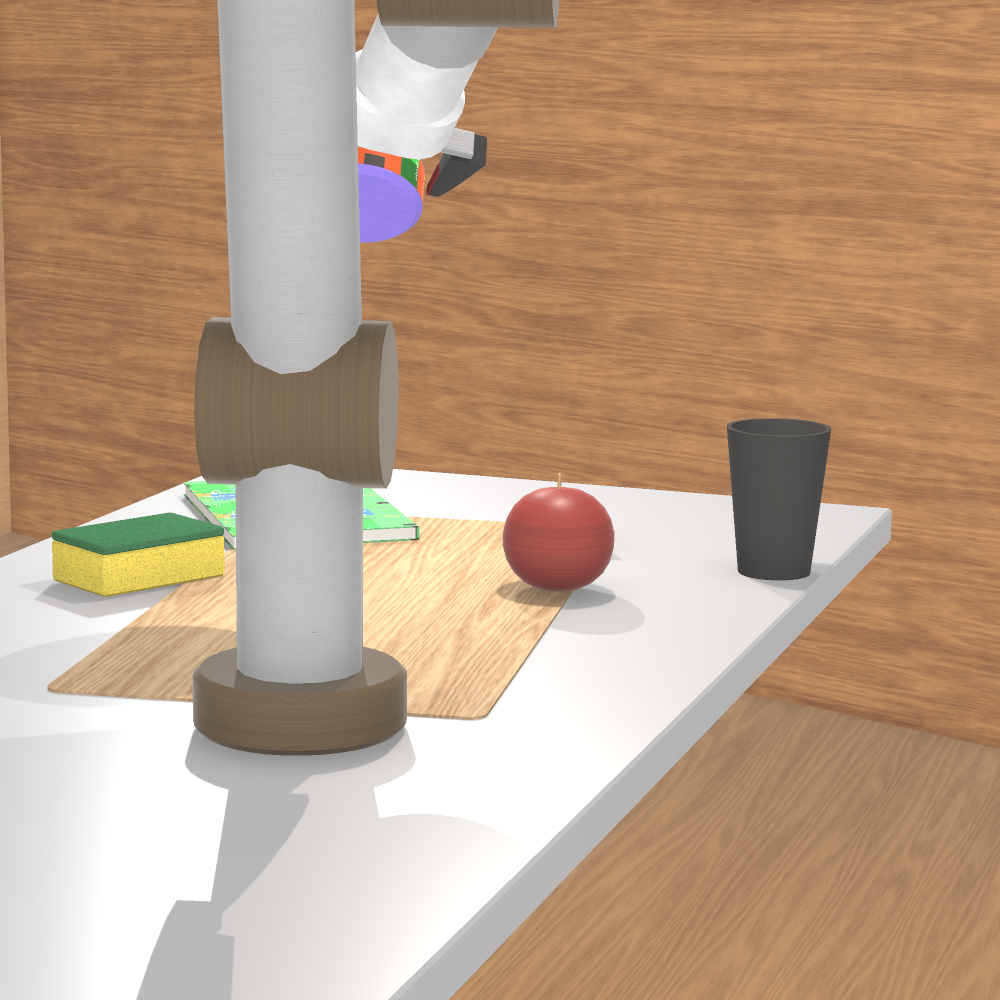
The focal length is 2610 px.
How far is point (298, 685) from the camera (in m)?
1.439
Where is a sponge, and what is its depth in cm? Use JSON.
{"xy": [137, 554], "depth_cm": 178.7}
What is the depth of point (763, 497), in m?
1.841
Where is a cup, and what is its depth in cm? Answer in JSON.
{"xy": [776, 494], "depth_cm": 183.8}
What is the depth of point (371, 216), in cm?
170.9
